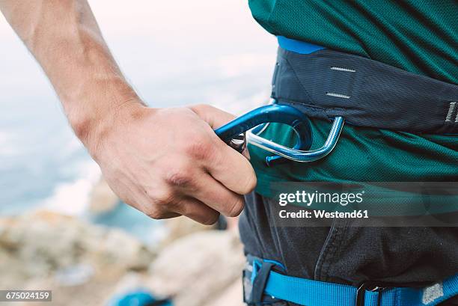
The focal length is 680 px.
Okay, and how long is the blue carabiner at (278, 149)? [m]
0.100
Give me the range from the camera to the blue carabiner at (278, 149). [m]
0.566
